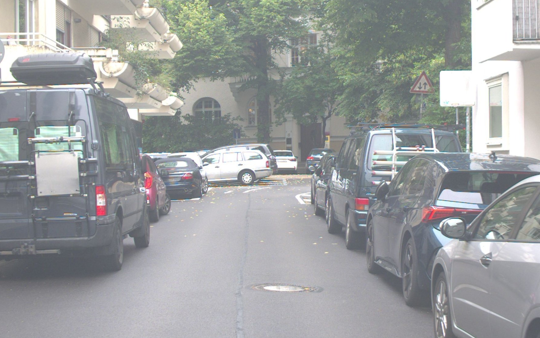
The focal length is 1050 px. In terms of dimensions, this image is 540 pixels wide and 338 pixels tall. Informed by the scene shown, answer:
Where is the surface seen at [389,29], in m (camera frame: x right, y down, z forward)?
(3.87, -4.48, 33.90)

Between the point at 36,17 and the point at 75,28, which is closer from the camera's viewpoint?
the point at 36,17

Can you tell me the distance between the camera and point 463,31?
110 ft

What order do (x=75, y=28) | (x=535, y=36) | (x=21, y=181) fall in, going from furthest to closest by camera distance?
(x=75, y=28) > (x=535, y=36) > (x=21, y=181)

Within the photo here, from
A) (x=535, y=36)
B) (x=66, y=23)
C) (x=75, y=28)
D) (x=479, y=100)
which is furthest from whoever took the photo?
(x=75, y=28)

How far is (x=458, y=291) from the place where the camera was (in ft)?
26.3

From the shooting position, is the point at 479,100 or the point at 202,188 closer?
the point at 479,100

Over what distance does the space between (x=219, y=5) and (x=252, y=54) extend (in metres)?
5.69

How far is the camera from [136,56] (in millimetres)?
30634

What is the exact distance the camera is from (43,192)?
41.4 ft

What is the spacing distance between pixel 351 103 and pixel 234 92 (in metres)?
16.9

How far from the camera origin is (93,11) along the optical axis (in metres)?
33.2

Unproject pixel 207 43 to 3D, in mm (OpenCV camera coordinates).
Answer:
(-3385, -6679, 56347)

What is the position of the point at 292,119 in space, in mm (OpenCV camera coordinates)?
(1539, -3308, 70549)

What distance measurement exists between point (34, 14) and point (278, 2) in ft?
100

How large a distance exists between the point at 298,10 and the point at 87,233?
44896 millimetres

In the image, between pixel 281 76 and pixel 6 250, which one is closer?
pixel 6 250

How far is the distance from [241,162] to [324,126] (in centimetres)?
2041

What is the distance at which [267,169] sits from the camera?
4251cm

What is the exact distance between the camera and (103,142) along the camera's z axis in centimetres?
1275

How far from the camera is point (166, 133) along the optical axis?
67702 millimetres

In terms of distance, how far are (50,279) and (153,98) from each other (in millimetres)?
26473

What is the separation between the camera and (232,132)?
64817mm
